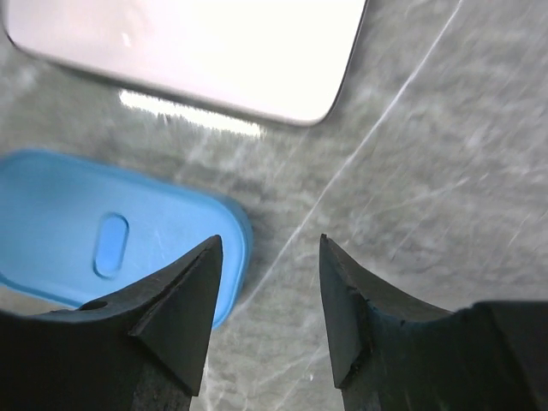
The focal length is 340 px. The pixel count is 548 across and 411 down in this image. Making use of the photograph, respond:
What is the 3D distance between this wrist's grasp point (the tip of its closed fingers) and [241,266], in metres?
0.081

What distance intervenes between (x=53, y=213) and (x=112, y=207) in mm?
43

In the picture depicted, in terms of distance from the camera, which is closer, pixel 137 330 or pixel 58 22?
pixel 137 330

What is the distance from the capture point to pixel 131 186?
22.5cm

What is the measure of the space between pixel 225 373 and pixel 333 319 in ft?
0.731

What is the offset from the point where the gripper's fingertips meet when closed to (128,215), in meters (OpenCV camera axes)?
(-0.098, -0.011, 0.078)

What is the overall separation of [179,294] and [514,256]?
0.915 ft

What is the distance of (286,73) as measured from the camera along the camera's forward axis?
9.76 inches

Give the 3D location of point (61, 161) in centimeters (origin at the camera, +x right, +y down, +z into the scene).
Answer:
(-14.8, -2.9, 22.5)

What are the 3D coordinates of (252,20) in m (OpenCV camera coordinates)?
(-0.021, -0.137, 0.250)

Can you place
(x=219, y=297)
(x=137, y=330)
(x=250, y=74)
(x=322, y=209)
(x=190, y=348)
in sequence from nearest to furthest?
(x=137, y=330) → (x=190, y=348) → (x=219, y=297) → (x=250, y=74) → (x=322, y=209)

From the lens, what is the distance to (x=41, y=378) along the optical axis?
0.145 feet

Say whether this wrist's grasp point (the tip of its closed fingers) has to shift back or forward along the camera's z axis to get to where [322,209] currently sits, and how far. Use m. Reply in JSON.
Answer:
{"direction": "forward", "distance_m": 0.123}

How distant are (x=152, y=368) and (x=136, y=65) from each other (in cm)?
24.2

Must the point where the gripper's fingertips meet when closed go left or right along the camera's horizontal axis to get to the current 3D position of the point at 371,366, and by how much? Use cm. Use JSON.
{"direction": "right", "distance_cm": 2.2}

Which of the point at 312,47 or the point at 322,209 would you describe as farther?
the point at 322,209

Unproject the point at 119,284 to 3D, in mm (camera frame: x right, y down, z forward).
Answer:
(-112, 56, 233)

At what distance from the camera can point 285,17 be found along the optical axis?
248 mm

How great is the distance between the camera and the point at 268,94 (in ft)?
0.804

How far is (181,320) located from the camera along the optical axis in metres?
0.091

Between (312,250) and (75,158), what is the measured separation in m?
0.184

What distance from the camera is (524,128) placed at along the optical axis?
0.850ft

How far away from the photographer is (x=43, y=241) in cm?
23.2

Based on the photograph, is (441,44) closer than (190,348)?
No

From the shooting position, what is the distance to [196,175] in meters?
0.275

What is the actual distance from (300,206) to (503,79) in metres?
0.185

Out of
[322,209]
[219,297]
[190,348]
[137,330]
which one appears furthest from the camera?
[322,209]
